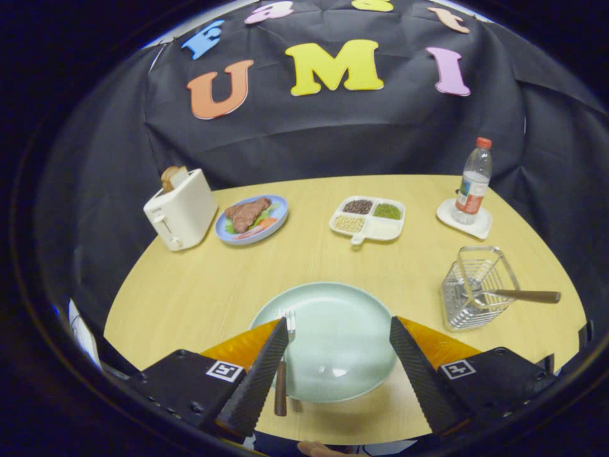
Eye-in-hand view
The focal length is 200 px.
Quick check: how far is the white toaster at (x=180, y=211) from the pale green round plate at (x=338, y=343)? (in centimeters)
Close to 42.0 cm.
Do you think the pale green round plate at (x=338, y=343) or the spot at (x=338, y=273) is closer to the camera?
The pale green round plate at (x=338, y=343) is closer to the camera.
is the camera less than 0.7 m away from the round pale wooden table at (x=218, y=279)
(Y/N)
Y
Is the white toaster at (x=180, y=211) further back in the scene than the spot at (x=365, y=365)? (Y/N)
Y
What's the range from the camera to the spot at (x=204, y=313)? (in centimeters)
The depth is 30.0 cm.
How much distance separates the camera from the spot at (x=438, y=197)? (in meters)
Around 0.493 m.
